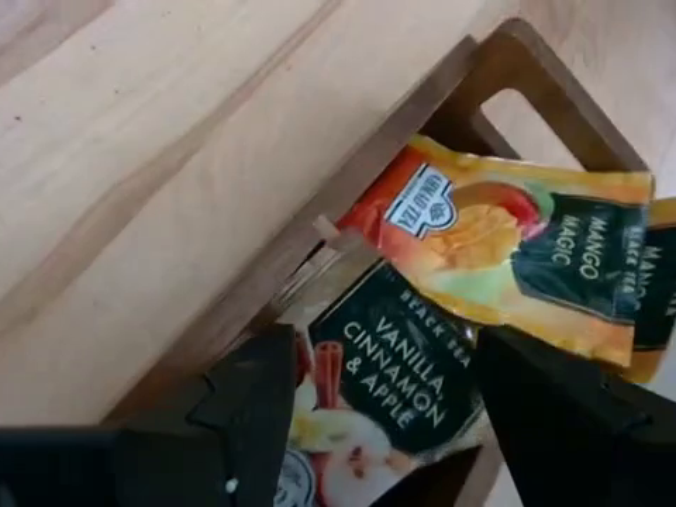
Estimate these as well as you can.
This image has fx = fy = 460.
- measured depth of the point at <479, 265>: 11cm.
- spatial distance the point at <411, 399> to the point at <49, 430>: 8cm.
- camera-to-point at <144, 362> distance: 12cm.
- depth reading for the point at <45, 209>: 11cm.
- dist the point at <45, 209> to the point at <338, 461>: 9cm.
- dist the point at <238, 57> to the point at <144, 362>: 10cm.
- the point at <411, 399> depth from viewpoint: 10cm.
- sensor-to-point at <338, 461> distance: 10cm.
